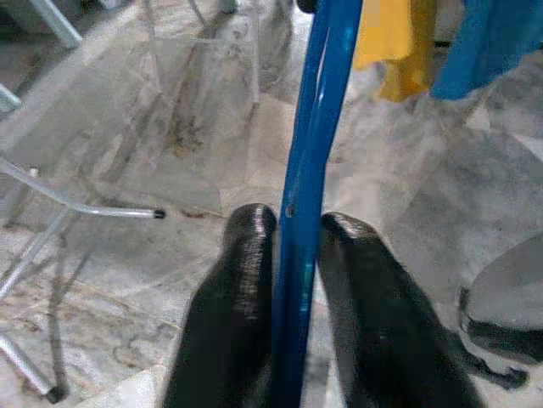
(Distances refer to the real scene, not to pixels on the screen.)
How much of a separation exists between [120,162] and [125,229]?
0.883 ft

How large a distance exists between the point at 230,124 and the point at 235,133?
47 millimetres

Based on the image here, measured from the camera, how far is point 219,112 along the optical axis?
1194 millimetres

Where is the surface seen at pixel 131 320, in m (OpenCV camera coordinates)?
(-0.357, 0.296, 0.859)

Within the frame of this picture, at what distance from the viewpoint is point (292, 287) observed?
3.13 inches

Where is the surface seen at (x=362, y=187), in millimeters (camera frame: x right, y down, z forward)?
(251, -42, 958)

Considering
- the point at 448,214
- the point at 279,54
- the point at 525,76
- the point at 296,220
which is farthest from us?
the point at 279,54

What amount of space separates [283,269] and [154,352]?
0.852 meters

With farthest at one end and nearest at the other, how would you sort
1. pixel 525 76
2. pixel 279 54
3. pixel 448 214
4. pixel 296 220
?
pixel 279 54 → pixel 525 76 → pixel 448 214 → pixel 296 220

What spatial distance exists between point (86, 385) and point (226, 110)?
0.893 meters

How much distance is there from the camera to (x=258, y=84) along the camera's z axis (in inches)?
46.12

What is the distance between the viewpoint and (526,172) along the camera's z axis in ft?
2.953

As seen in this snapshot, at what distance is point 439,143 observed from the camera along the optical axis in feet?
3.260

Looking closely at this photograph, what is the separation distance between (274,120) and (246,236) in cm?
109.1

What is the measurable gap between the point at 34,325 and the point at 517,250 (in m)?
1.076

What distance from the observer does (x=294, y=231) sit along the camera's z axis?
8.1 centimetres

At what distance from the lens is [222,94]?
48.92 inches

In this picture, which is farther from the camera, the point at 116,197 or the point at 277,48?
the point at 277,48

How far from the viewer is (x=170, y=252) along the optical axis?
936 millimetres

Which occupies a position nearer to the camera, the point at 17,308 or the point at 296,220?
the point at 296,220

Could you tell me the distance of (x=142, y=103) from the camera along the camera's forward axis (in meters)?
1.297

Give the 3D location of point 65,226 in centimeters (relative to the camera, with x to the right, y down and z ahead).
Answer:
(-63.7, 7.5, 104.9)
